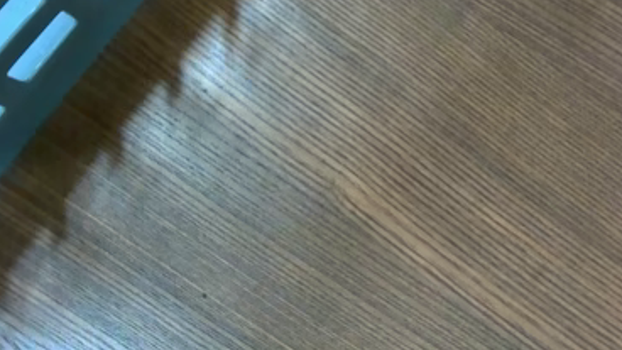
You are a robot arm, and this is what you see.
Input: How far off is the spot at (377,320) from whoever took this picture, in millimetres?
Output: roughly 215 mm
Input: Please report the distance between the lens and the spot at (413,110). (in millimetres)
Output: roughly 223 mm
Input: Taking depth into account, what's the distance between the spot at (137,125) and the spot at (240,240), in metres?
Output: roughly 0.064 m
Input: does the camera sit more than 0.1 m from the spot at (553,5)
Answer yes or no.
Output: yes
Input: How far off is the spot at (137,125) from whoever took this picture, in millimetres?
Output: roughly 233 mm
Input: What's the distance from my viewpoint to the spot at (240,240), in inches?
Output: roughly 8.8 in
